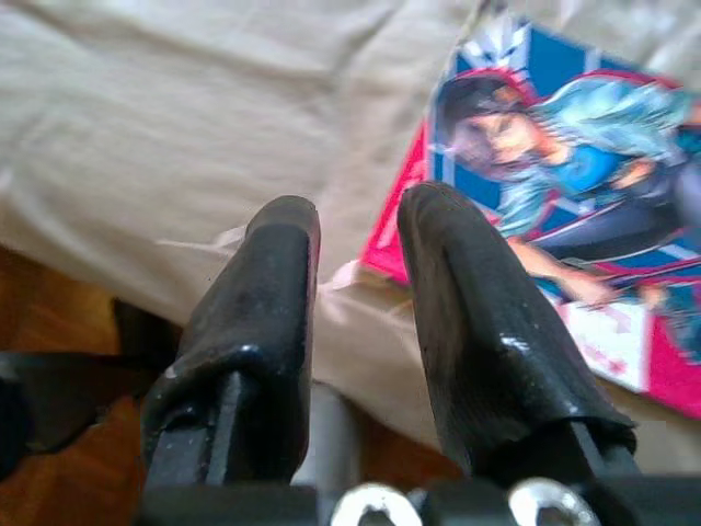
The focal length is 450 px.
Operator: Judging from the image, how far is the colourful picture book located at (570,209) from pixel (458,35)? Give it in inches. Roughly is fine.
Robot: A straight line from the colourful picture book located at (570,209) to pixel (458,35) would be 4 inches long.
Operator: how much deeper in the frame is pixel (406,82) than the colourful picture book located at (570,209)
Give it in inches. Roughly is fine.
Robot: The difference in camera distance, pixel (406,82) minus the colourful picture book located at (570,209), is 2 inches.
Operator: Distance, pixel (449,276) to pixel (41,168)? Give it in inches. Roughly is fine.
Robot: Between pixel (449,276) and pixel (41,168), the distance is 11 inches.
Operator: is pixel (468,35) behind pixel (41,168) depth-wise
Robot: no
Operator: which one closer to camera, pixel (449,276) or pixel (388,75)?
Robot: Comparing how far pixel (449,276) and pixel (388,75) are from the camera, the nearer is pixel (449,276).
